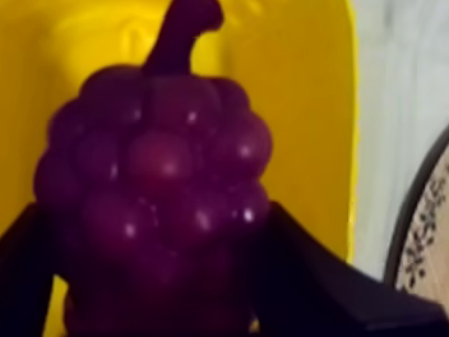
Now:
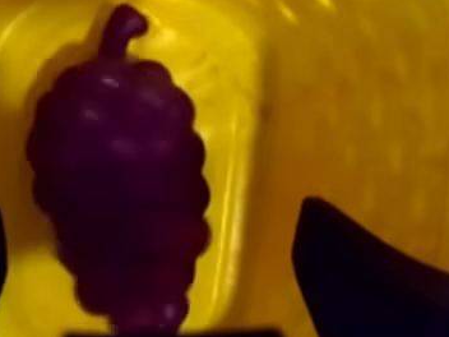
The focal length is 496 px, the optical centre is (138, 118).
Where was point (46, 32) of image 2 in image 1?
[66, 42]
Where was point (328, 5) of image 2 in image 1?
[256, 10]
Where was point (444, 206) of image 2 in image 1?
[334, 124]
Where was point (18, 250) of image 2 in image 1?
hidden
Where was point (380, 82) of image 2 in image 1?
[293, 56]
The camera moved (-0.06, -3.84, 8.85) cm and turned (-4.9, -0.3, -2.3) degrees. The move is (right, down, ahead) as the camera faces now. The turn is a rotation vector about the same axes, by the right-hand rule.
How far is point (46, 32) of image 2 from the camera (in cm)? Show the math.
Match in image 1: (66, 42)
Lens distortion: small
With the camera's turn undone = (66, 42) rotated by (4.9, 0.3, 2.3) degrees = (71, -5)
Disparity in y = -5 - 32 = -37 px
Pixels from centre = -5 - 118 = -123 px
Depth = (focal length * move down - pixels from centre * move ahead) / disparity = (496 * (-3.84) - (-123) * 8.85) / (-37) = (-1904.64 - (-1088.55)) / (-37) = -816.09 / (-37) = 22.1 cm
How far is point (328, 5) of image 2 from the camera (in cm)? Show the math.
Match in image 1: (256, 10)
Lens distortion: too large to triangulate
Estimated depth ≈ 17.7 cm
